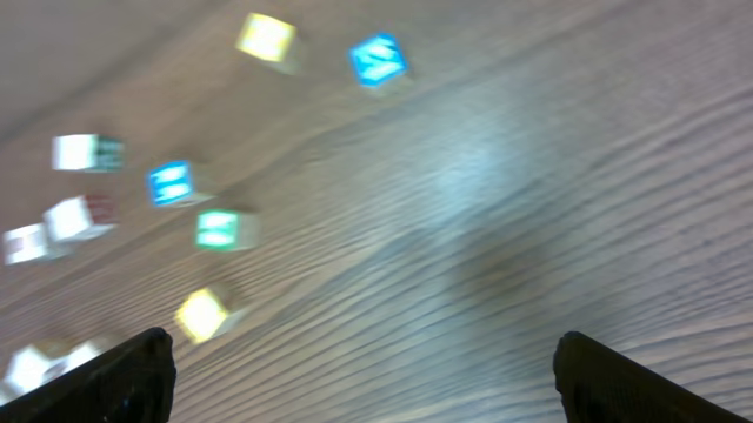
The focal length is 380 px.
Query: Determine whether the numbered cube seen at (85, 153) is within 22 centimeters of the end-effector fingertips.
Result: No
